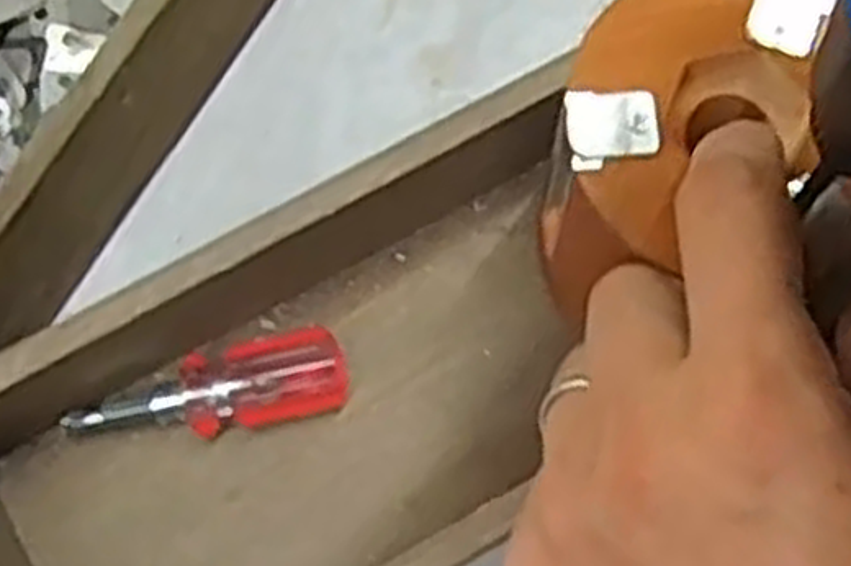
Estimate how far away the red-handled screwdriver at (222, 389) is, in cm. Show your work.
Edges: (62, 431), (345, 359)
True size across the line of sight ≈ 8.3 cm
Size in the image = √((345 - 62)² + (431 - 359)²) = 292 px
Focal length ≈ 1240 px
Distance = focal length × true size / size in the image = 1240 × 8.3 / 292 = 35.2 cm
